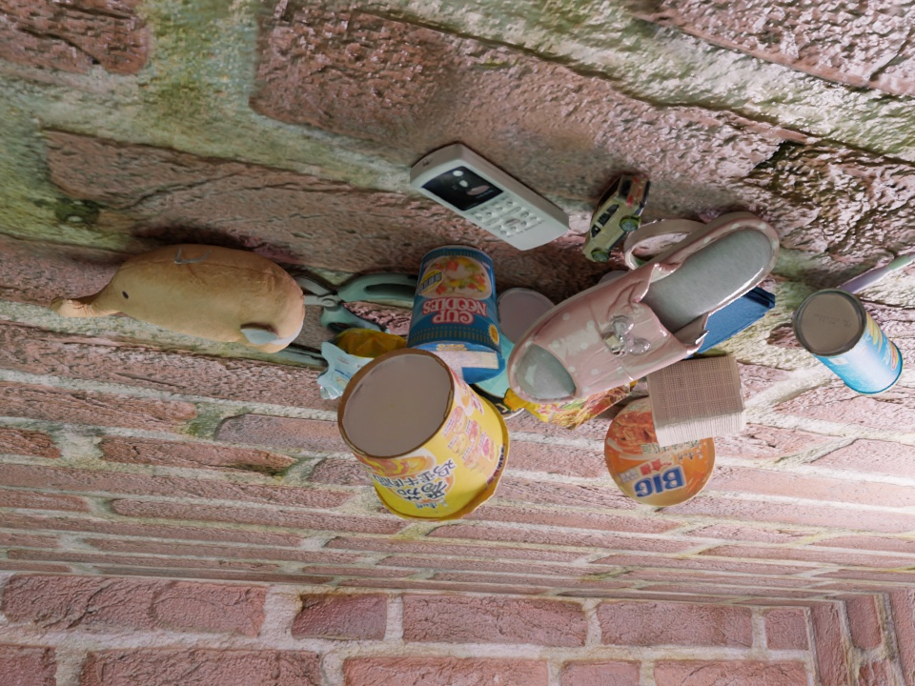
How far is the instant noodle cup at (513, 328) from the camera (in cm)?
92.2
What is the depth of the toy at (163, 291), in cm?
82.1
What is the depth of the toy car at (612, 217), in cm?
74.2
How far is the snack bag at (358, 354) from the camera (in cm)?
101.9
